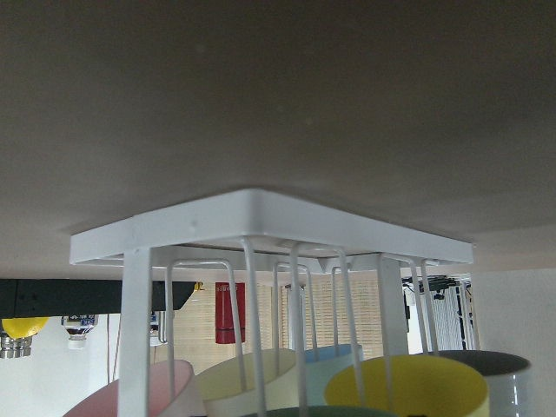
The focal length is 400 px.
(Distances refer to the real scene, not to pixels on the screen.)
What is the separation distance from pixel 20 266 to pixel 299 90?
363 mm

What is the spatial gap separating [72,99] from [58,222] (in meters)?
0.12

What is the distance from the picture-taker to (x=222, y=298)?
0.84 m

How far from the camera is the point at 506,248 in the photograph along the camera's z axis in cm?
33.2

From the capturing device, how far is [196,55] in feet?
0.19

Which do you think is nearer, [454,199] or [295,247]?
[454,199]

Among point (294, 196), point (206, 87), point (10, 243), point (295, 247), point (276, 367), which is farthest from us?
point (276, 367)

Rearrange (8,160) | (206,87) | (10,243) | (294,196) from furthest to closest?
1. (10,243)
2. (294,196)
3. (8,160)
4. (206,87)

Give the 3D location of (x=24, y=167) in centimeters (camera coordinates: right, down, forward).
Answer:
(-6.3, -1.1, 10.0)

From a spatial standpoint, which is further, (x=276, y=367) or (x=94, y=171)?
(x=276, y=367)

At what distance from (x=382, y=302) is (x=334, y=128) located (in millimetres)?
194

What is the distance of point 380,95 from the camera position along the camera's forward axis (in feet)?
0.23

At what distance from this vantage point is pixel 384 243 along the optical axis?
18.5cm

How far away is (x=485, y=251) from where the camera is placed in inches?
13.84

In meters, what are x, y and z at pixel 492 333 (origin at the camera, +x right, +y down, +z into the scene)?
(0.633, 0.363, 1.195)

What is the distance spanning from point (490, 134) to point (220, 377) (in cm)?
23.7

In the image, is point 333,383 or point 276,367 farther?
point 276,367

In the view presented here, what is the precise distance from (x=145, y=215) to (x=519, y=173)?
0.424 feet

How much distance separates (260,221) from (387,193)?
4.6 cm

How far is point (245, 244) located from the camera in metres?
0.15

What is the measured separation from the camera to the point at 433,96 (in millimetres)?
71

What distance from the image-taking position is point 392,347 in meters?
0.31

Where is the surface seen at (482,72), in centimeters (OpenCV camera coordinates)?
(3.2, -2.2, 6.3)
